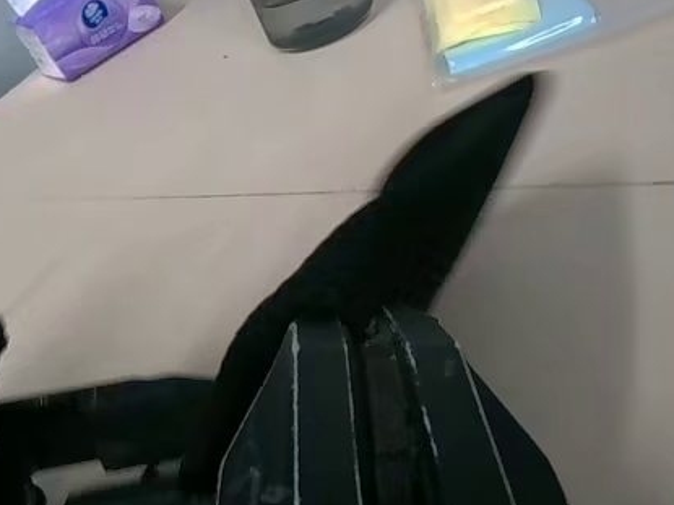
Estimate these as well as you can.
Where along the depth axis is pixel (496,410), counting from the camera? Answer in meters. Roughly is fine.
=> 0.07 m.
Not the pixel distance, the real one: how far is pixel (304,41) from pixel (616,465)? Answer in meters. Roughly is fine.
=> 0.33 m.
Depth to pixel (324,15), please. Answer in meters. Roughly is fine.
=> 0.41 m.
I wonder if pixel (658,302) is further away from the camera than pixel (616,465). Return a boolean.
=> True
Does the camera see pixel (661,476) from a shorter distance than pixel (322,59)? Return a boolean.
=> True
In this picture, how far from the camera is pixel (304,41)? Answer in meters. Roughly is fine.
=> 0.42 m.
